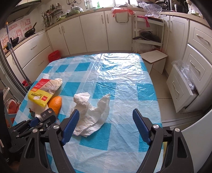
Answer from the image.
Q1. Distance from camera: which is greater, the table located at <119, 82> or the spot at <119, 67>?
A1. the spot at <119, 67>

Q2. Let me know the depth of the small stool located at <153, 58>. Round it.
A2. 24 inches

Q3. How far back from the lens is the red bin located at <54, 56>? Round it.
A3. 45 inches

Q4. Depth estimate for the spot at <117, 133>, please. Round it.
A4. 5 inches

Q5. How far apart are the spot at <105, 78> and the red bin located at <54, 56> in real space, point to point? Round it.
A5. 54 inches

